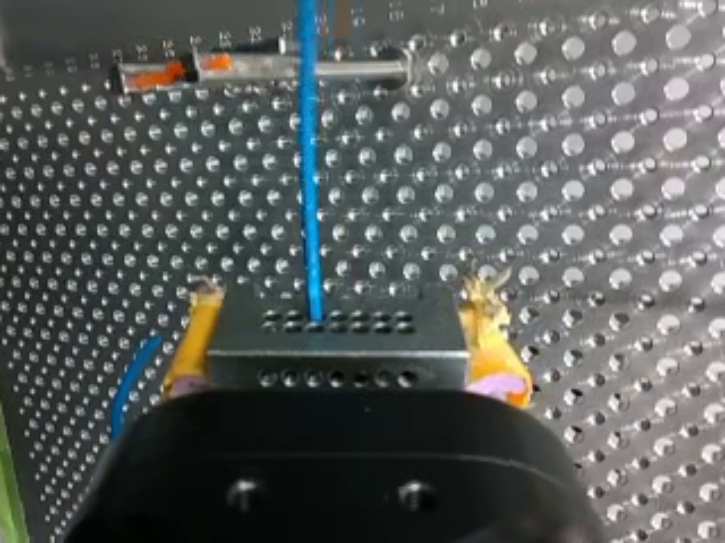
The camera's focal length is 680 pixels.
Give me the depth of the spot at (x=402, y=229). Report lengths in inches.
About 13.8 inches
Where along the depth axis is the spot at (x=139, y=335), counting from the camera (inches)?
About 18.0 inches
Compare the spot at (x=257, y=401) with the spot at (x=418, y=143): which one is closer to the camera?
The spot at (x=257, y=401)
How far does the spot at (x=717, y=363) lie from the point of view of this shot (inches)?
About 11.7 inches
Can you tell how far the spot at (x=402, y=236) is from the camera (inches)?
About 13.8 inches
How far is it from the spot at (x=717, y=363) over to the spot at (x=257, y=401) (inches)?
About 10.5 inches
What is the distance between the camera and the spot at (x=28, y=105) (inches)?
About 17.9 inches
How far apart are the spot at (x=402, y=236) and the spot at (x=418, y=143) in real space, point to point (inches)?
About 1.9 inches
